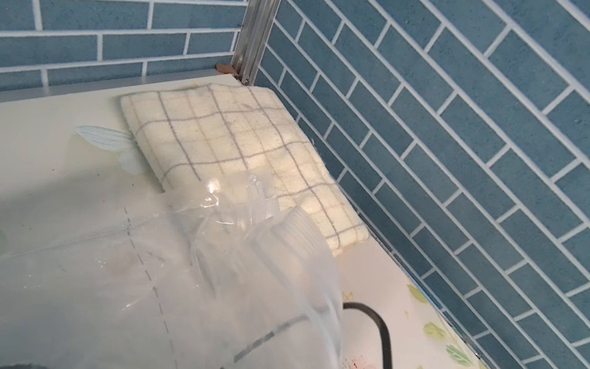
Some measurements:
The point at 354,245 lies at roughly 437 millimetres from the camera.
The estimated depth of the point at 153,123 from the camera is 421 millimetres.
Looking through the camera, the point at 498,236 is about 437 millimetres away.
